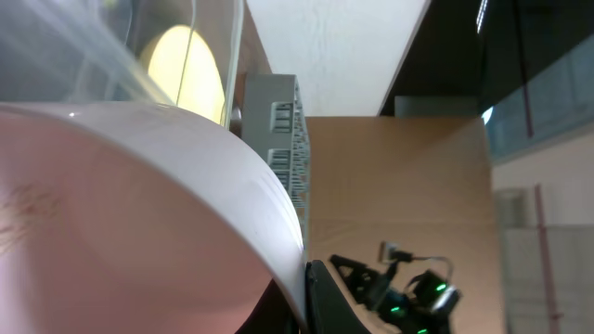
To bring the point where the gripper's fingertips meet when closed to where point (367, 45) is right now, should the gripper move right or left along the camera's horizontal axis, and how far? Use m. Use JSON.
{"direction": "right", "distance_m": 0.164}

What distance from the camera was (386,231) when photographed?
109.3cm

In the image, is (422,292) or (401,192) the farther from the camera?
(401,192)

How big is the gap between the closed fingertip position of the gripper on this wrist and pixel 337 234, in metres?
1.049

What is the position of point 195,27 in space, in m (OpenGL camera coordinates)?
(-0.129, 0.174, -0.371)

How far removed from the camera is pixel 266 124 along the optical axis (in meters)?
0.575

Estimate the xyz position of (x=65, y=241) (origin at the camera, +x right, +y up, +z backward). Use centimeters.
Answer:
(-9.5, -3.0, -12.1)

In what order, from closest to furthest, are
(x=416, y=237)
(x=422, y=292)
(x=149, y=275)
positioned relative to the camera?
(x=149, y=275)
(x=422, y=292)
(x=416, y=237)

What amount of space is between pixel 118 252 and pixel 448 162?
3.843 feet

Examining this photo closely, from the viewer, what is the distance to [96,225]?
0.126m

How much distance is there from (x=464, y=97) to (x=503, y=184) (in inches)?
72.75

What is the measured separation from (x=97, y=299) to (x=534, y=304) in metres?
3.164

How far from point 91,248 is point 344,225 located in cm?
103.6

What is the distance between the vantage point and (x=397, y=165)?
113.5cm

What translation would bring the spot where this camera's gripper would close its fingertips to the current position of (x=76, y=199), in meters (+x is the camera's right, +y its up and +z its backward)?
(-0.087, 0.021, -0.023)

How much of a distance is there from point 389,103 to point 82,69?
1024mm

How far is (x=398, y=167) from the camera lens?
3.721ft

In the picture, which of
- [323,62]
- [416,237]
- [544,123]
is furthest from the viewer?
[544,123]

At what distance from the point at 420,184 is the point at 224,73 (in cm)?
87.8

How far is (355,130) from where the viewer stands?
118.3cm

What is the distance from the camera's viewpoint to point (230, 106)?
51.3 cm

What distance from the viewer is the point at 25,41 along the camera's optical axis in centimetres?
16.3

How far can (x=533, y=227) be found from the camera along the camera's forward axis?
236.8 cm

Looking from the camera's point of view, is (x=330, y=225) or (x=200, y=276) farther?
(x=330, y=225)

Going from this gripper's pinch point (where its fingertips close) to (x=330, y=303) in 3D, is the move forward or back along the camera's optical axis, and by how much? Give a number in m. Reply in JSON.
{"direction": "back", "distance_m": 0.032}

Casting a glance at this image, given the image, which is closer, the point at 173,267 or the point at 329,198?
the point at 173,267

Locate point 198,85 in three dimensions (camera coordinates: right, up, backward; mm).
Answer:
(-119, 96, -352)
